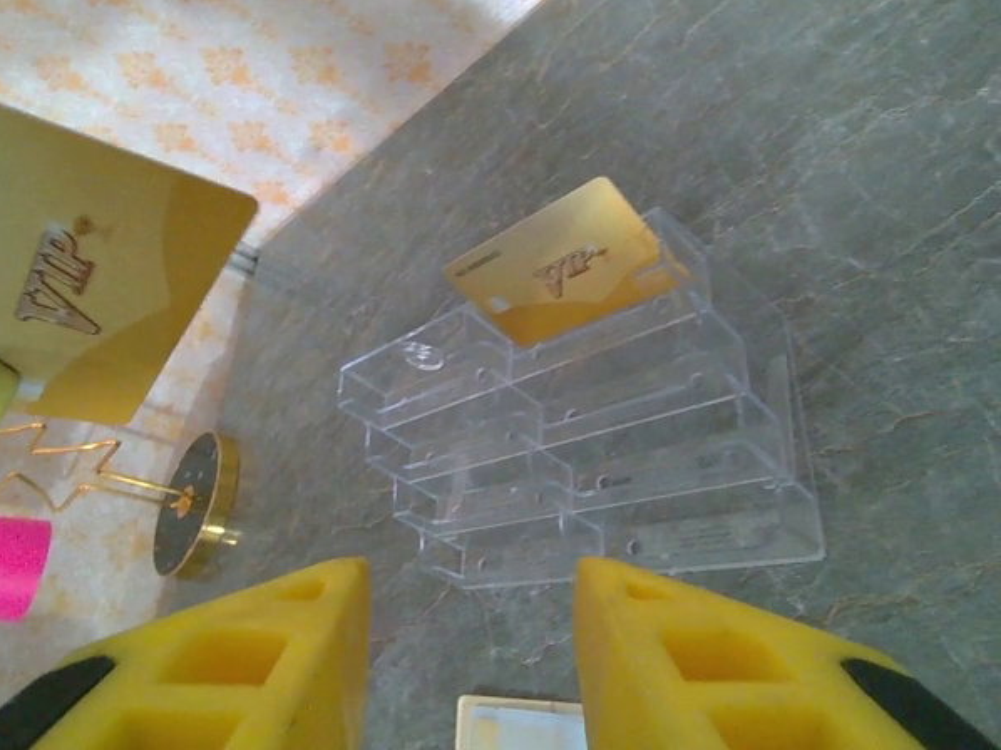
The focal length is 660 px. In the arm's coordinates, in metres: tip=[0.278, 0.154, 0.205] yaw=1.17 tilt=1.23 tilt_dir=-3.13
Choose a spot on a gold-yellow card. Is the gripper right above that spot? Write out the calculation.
Gold-yellow card: pixel (81, 251)
Where the gripper would land: (937, 690)
Offset right in the image ~ -0.048 m
Offset up in the image ~ 0.061 m
Image right, in the arm's axes = (cos(yaw), sin(yaw)) = (cos(1.17), sin(1.17)) = (0.390, 0.921)
Image up, in the arm's axes = (-sin(yaw), cos(yaw)) = (-0.921, 0.390)
Move = offset right * image right + offset up * image up = -0.048 * (0.390, 0.921) + 0.061 * (-0.921, 0.390) = (-0.075, -0.020) m
Target = tip + move = (0.278, 0.154) + (-0.075, -0.020) = (0.203, 0.134) m
Distance to move = sqrt((-0.075)**2 + (-0.020)**2) = 0.078 m
Lined up (within 0.02 m)? 0.078 >= 0.02, so no
